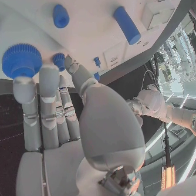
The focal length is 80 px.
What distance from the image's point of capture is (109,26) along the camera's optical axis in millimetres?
99

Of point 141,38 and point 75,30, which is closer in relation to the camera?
point 75,30

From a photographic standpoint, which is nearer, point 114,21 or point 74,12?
point 74,12

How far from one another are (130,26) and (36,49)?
0.403 feet

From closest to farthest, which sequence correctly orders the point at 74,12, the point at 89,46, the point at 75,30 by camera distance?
the point at 74,12 < the point at 75,30 < the point at 89,46

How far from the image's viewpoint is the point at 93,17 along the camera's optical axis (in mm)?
74

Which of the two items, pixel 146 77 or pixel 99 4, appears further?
pixel 146 77

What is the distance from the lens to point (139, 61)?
47.9 centimetres

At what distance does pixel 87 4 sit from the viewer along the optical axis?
0.186 feet

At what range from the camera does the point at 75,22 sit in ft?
0.23

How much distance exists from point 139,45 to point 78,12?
0.22 metres

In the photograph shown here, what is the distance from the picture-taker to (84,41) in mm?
113

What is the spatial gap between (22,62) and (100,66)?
22.6 centimetres

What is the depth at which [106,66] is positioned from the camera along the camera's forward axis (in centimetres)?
28.8

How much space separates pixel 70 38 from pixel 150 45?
336mm

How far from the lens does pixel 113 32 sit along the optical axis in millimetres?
130

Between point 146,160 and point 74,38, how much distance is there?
4097 mm

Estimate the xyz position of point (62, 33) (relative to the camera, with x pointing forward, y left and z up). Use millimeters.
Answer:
(75, 40, 61)

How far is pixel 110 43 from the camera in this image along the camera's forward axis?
0.16 meters

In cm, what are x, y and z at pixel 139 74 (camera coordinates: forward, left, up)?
(77.8, -44.5, 19.4)

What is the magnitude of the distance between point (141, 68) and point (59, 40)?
86.7 centimetres

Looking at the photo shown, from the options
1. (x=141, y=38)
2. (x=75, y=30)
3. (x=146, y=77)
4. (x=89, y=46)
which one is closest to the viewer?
(x=75, y=30)

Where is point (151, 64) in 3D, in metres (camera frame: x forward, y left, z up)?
(0.729, -0.587, 0.271)
